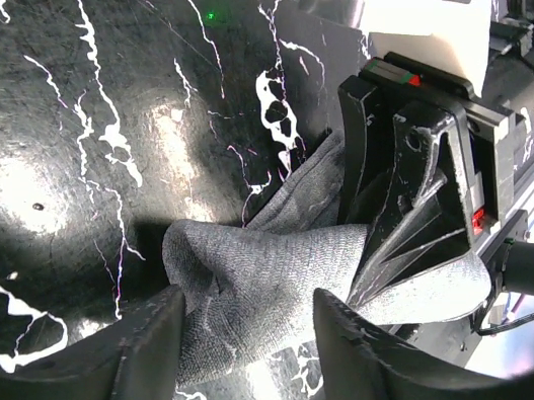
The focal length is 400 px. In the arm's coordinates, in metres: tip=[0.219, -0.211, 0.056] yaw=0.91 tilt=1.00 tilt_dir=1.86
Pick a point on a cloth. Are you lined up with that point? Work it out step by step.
Cloth: at (249, 278)
Where the gripper would land, going straight down: (194, 282)
Offset right in the picture ≈ 0.014 m
Offset up in the picture ≈ 0.003 m
Picture right, in the arm's axes = (cos(yaw), sin(yaw)) = (cos(0.91), sin(0.91)) = (0.614, 0.790)
Picture up, in the arm's axes = (-sin(yaw), cos(yaw)) = (-0.790, 0.614)
Move = offset right × picture right + offset up × picture up = 0.014 × (0.614, 0.790) + 0.003 × (-0.790, 0.614) = (0.006, 0.013) m
Goal = tip + move = (0.219, -0.211) + (0.006, 0.013) = (0.225, -0.198) m
Distance to move = √(0.006² + 0.013²) = 0.014 m
Lined up (within 0.02 m)? 0.014 < 0.02, so yes
